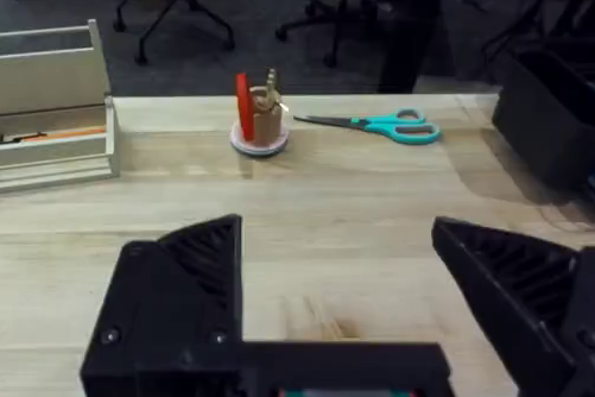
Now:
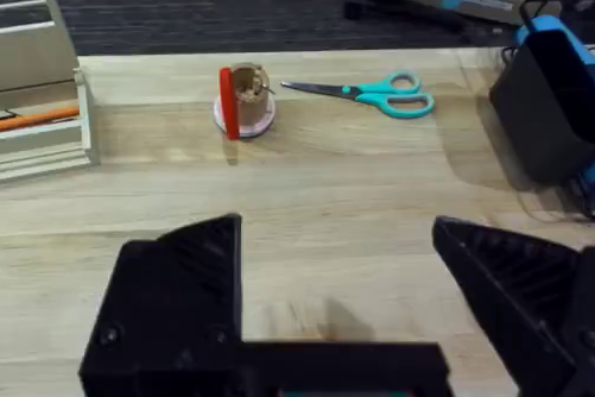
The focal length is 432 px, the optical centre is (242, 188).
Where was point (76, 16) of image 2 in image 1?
hidden
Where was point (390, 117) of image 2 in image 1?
[398, 143]
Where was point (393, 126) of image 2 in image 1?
[403, 151]
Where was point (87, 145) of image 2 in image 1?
[110, 153]
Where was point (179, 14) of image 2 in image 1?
hidden
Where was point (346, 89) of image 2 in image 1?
[355, 120]
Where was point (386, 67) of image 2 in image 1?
[393, 107]
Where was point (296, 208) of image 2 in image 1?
[310, 215]
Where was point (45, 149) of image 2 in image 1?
[70, 162]
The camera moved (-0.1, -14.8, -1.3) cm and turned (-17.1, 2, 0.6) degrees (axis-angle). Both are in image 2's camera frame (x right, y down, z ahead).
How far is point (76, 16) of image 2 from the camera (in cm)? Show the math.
In image 1: hidden, so can't triangulate
Depth: about 182.2 cm
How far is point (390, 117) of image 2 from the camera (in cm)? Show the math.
In image 1: (398, 143)
Lens distortion: small
Without the rotation = (398, 143) rotated by (17.1, -2, -0.6) degrees = (392, 4)
Shift in y = 4 - 117 = -113 px
Pixels from centre = 4 - 188 = -184 px
Depth = (focal length * move down - pixels from centre * move ahead) / shift = (432 * (-14.8) - (-184) * (-1.3)) / (-113) = (-6393.6 - 239.2) / (-113) = -6632.8 / (-113) = 58.7 cm
